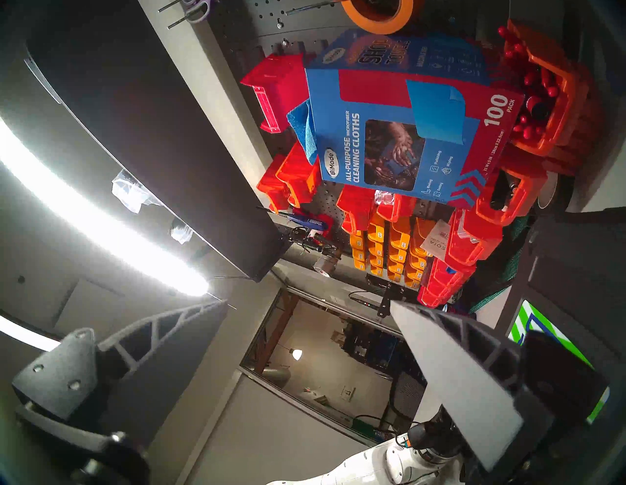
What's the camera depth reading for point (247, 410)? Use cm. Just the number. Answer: 230.2
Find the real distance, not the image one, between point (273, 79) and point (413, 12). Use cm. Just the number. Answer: 24.6
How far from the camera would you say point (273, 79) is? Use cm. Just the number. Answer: 39.4
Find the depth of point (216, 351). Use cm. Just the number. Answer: 257.7
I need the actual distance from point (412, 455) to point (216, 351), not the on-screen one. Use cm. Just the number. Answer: 271.0
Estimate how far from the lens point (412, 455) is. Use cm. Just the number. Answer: 33.4
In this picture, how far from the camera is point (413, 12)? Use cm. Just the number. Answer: 24.9
